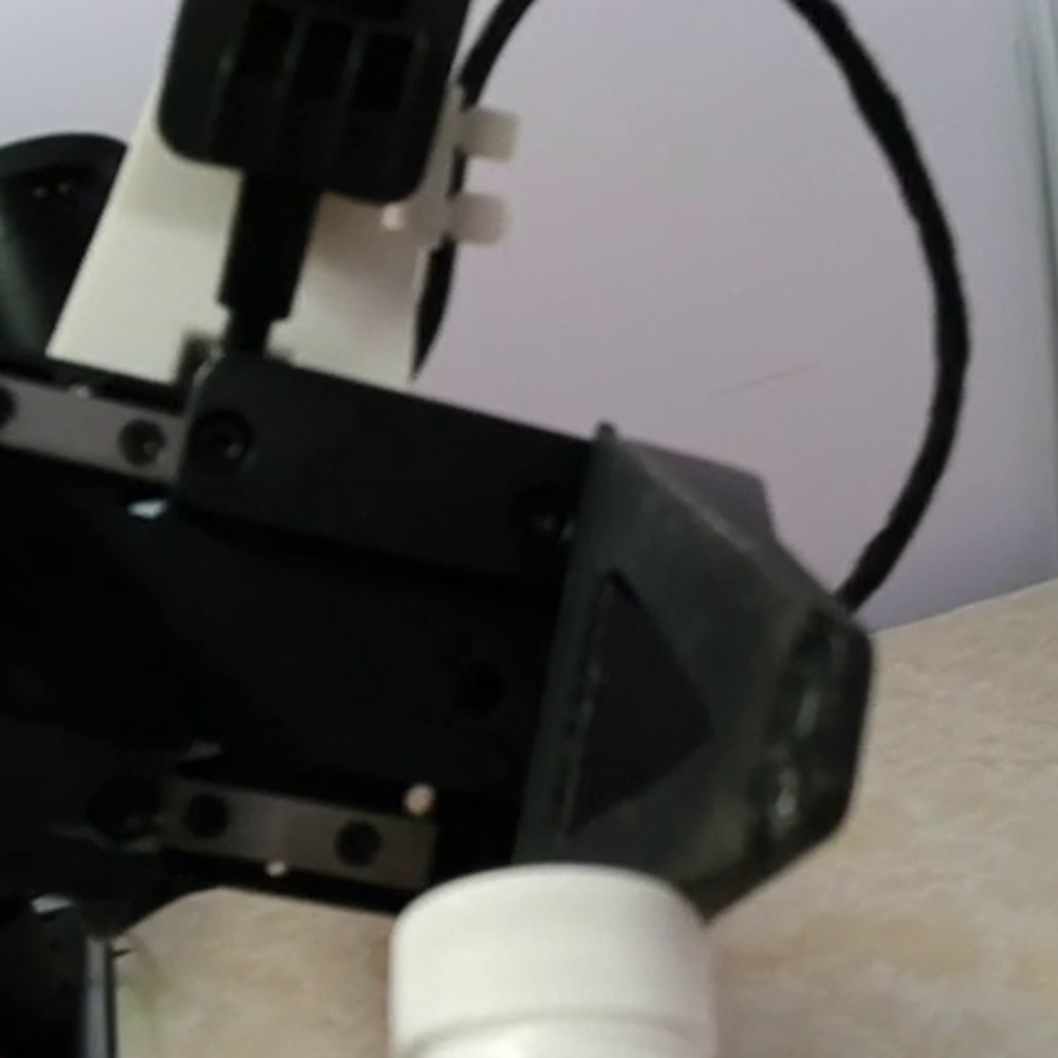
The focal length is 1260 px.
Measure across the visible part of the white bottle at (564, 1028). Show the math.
Actual size ≈ 2.4 cm
Endpoints: (392, 1028), (712, 1028)
Apparent size = 712 - 392 = 320 px
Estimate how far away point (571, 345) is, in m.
0.771
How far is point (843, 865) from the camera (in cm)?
57.2
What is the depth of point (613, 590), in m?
0.139
